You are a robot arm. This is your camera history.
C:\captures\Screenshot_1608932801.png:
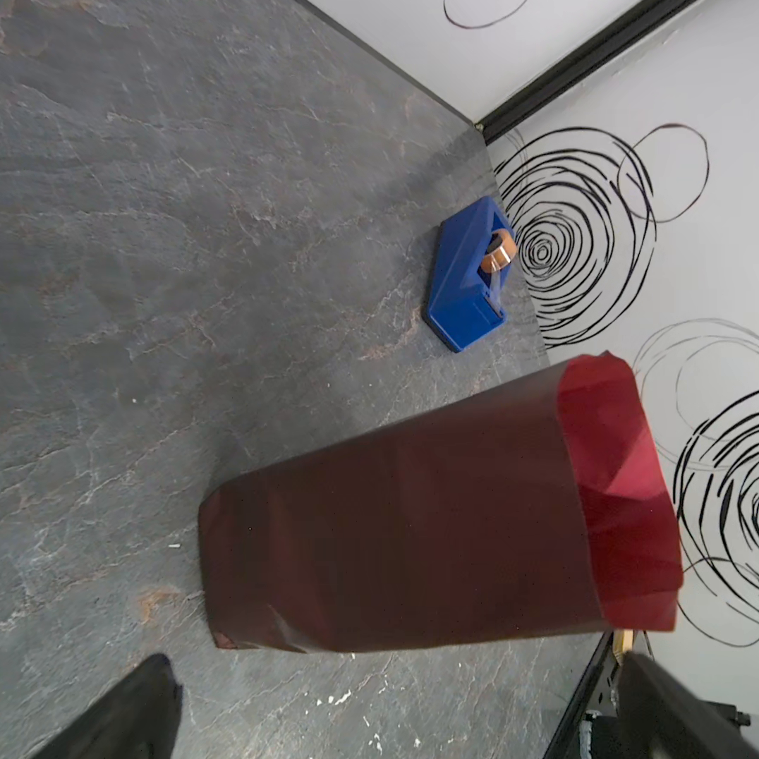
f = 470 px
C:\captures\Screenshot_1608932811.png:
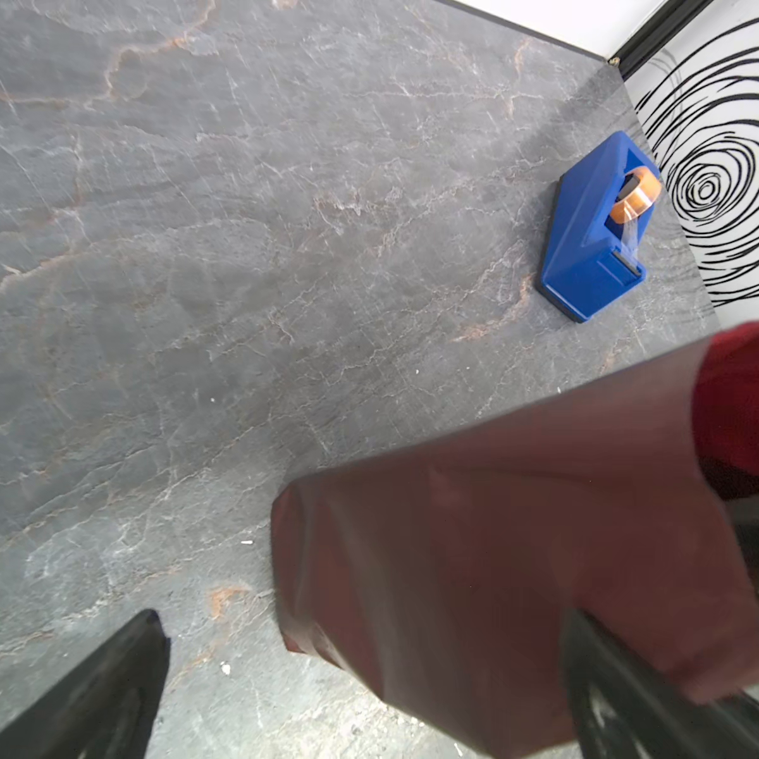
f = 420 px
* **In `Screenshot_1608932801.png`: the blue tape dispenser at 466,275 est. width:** 77 mm
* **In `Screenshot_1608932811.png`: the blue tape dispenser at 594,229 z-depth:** 354 mm
